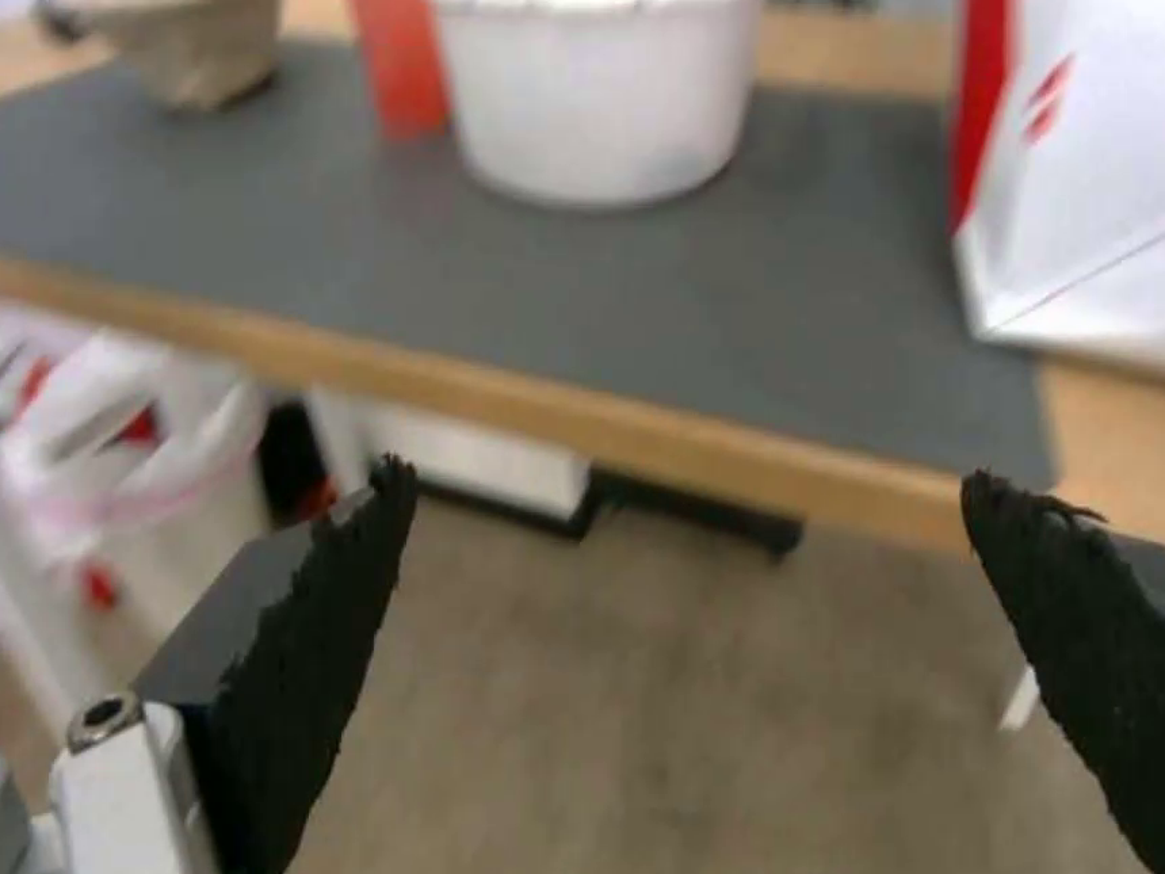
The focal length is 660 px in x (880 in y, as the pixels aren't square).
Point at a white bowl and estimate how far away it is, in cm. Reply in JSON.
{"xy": [600, 95], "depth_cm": 36.1}
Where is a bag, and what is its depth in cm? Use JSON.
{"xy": [1135, 176], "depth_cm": 25.8}
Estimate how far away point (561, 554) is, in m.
1.34
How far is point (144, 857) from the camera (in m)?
0.06
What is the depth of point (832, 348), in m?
0.31
